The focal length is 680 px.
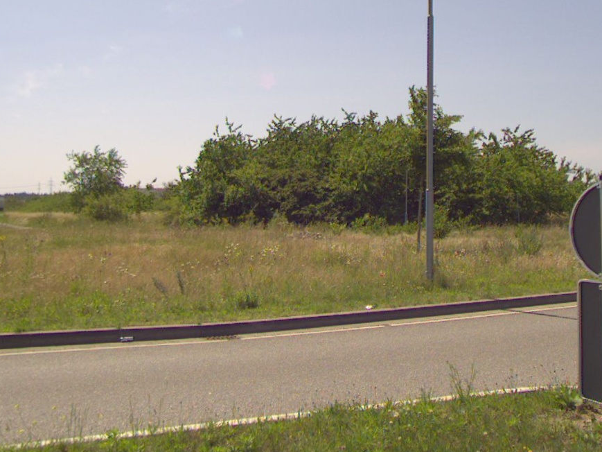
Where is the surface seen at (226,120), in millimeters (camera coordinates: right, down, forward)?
(-6069, -8191, 55073)

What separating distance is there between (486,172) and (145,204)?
1104 inches

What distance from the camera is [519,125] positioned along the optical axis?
51347 millimetres

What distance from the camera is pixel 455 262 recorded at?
499 inches

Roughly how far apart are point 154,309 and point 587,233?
6003 mm

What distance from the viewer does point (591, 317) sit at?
4.35 m

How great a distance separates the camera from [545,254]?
49.5ft

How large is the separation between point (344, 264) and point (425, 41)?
170 inches

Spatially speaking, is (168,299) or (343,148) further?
(343,148)

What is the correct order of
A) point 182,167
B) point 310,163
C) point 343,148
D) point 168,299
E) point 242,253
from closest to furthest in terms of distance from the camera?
point 168,299, point 242,253, point 343,148, point 310,163, point 182,167

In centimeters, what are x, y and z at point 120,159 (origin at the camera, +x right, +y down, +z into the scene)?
(-1927, -684, 7262)

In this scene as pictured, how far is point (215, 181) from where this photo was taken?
44.9 meters

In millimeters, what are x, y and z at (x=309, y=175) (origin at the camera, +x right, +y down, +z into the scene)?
(546, -3237, 45627)

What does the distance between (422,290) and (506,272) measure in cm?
260

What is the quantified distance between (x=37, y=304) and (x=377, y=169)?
3878cm

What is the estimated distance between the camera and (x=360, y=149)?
152 feet

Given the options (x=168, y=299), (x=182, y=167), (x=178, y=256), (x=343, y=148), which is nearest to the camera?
(x=168, y=299)

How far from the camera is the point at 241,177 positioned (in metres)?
43.7

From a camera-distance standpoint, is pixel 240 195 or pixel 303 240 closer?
pixel 303 240

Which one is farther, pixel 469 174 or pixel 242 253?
pixel 469 174

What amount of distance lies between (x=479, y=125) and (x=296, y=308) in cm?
4240

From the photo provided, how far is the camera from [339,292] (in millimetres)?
10734

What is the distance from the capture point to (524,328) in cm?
829
